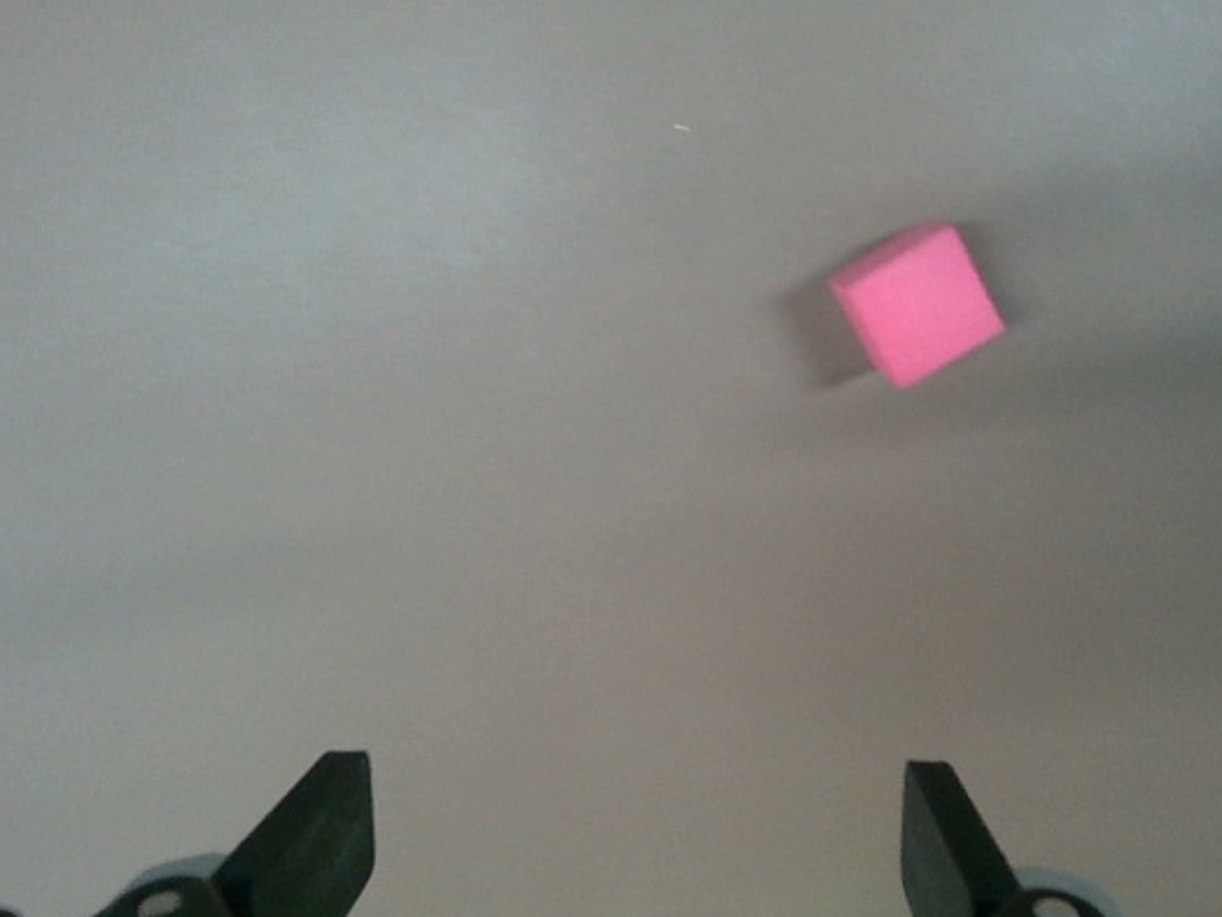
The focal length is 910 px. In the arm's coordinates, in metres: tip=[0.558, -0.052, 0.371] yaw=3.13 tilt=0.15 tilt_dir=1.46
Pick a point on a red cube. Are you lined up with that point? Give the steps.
Red cube: at (919, 304)
Where the gripper would land: (687, 423)
Gap right in the picture ~ 0.118 m
Gap up in the picture ~ 0.071 m
Picture right, in the arm's axes = (cos(yaw), sin(yaw)) = (cos(3.13), sin(3.13)) = (-1.000, 0.012)
Picture up, in the arm's axes = (-sin(yaw), cos(yaw)) = (-0.012, -1.000)
Move = gap right * picture right + gap up * picture up = 0.118 * (-1.000, 0.012) + 0.071 * (-0.012, -1.000) = (-0.119, -0.070) m
Target = tip + move = (0.558, -0.052) + (-0.119, -0.070) = (0.439, -0.122) m
Length of the move = sqrt((-0.119)**2 + (-0.070)**2) = 0.138 m
Lined up (within 0.02 m)? 0.138 >= 0.02, so no
